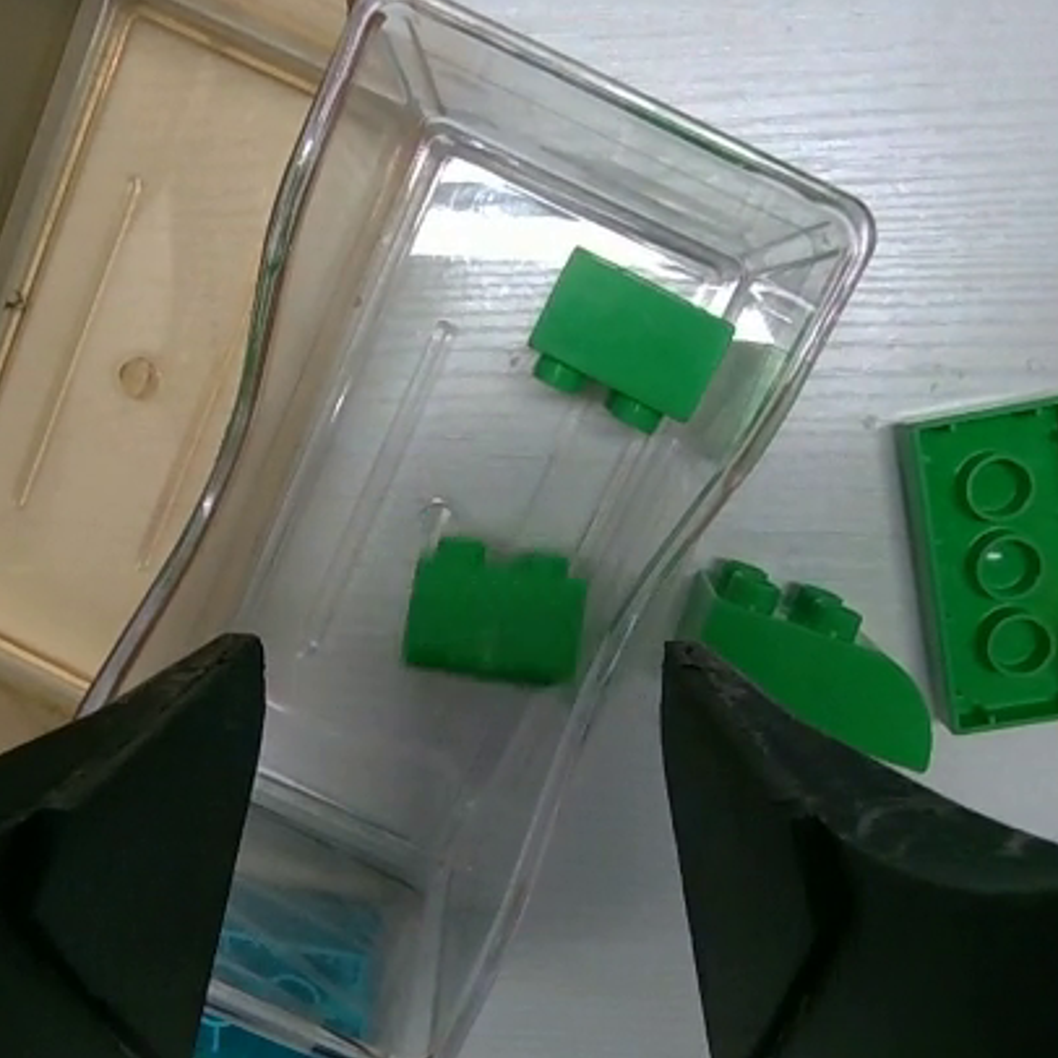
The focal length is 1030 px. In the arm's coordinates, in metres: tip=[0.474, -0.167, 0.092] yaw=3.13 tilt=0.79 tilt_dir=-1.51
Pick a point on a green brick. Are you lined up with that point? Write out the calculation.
Green brick: at (996, 478)
Where the gripper would land if lowered vertically: (488, 605)
Error right in the image ≈ 0.100 m
Error up in the image ≈ 0.025 m
Image right, in the arm's axes = (cos(yaw), sin(yaw)) = (cos(3.13), sin(3.13)) = (-1.000, 0.012)
Image up, in the arm's axes = (-sin(yaw), cos(yaw)) = (-0.012, -1.000)
Move = error right × image right + error up × image up = 0.100 × (-1.000, 0.012) + 0.025 × (-0.012, -1.000) = (-0.100, -0.024) m
Goal = tip + move = (0.474, -0.167) + (-0.100, -0.024) = (0.374, -0.191) m
Length of the move = √((-0.100)² + (-0.024)²) = 0.103 m
Lined up (within 0.02 m)? 0.103 ≥ 0.02, so no
